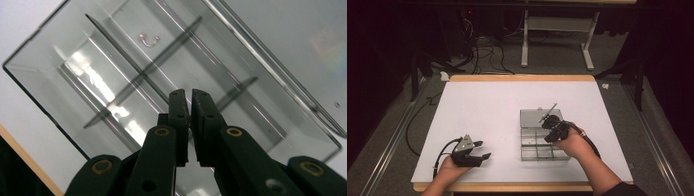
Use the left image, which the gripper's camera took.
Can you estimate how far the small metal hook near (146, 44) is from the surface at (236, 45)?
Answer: Approximately 3.0 inches.
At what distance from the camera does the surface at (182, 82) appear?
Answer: It's about 6.0 inches away.
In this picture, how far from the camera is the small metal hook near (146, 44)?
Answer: Approximately 5.9 inches.
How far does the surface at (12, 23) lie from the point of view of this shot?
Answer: I'd estimate 6.1 inches.
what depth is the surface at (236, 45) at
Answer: Approximately 5.8 inches.
